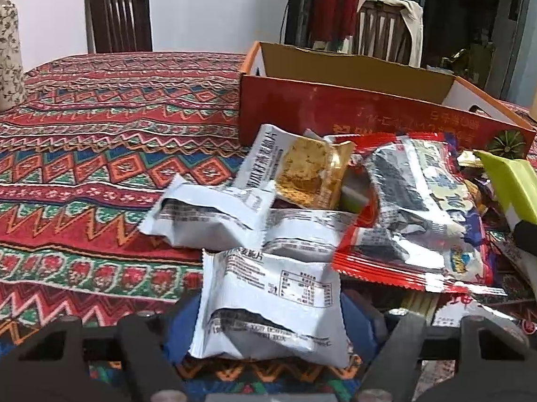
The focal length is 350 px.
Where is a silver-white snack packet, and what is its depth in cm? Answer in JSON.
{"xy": [216, 218], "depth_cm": 19.8}
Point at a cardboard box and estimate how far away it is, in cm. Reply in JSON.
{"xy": [297, 89], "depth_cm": 29.5}
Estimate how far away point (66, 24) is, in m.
0.654
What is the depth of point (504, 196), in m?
0.212
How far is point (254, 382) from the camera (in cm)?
14.2
